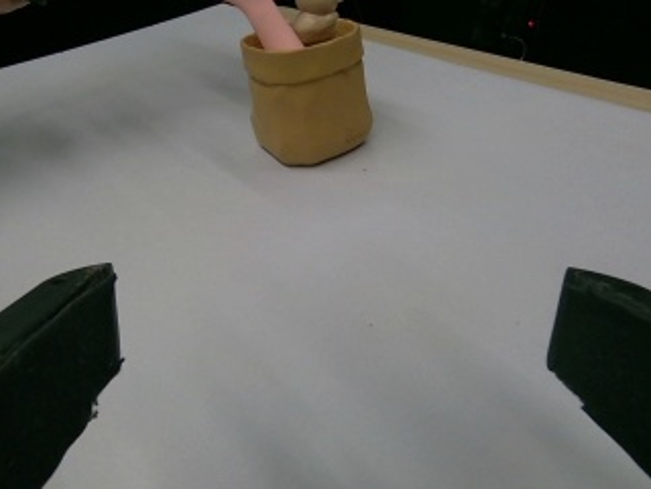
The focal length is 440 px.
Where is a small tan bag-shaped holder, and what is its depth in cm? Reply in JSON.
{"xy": [312, 119], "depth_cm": 28.0}
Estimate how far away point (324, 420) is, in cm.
16.8
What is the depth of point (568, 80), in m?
0.415
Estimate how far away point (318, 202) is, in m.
0.270
